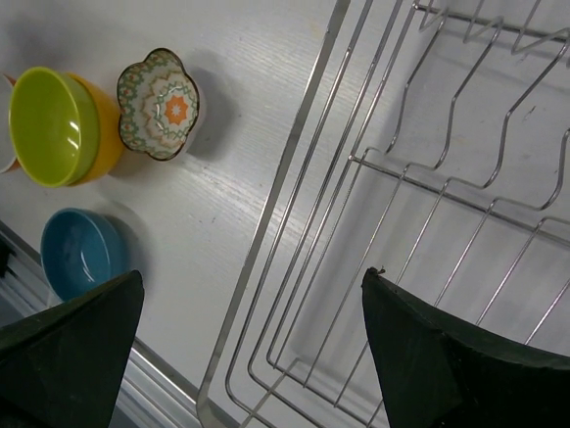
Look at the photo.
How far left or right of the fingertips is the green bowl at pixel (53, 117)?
Left: 21.8cm.
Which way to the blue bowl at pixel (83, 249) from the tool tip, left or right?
Left.
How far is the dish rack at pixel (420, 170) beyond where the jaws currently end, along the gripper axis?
Around 14.1cm.
